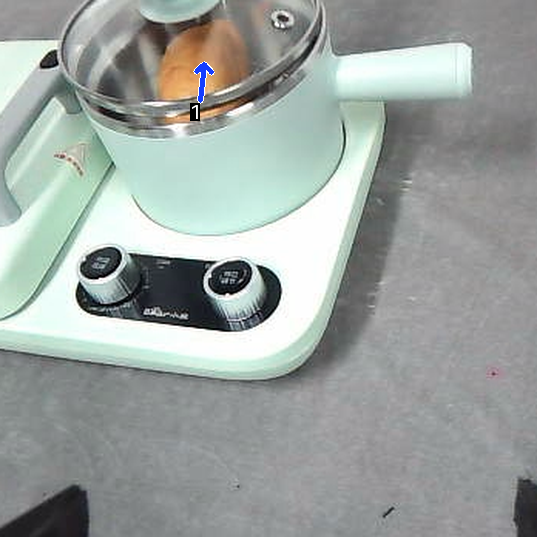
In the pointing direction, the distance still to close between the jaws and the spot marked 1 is 13.3 inches.
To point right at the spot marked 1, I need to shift 2.2 inches left and 3.0 inches up.
